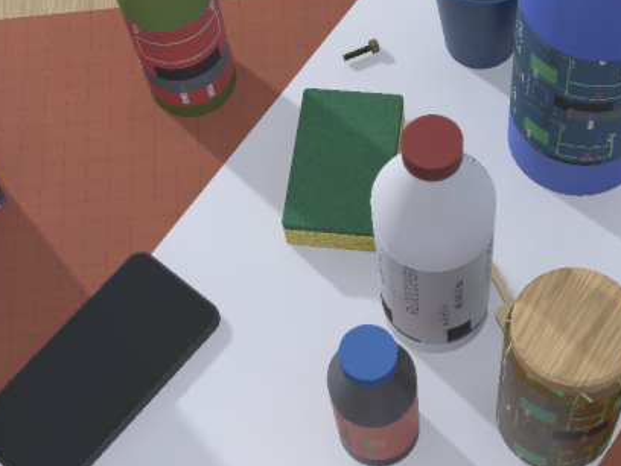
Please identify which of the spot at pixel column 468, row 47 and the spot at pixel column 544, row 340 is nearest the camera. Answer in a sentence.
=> I'd say the spot at pixel column 544, row 340.
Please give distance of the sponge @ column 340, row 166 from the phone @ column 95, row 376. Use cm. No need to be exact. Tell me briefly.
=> About 20 centimetres, straight-line.
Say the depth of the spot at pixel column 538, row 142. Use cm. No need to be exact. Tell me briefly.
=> 81 centimetres from the camera.
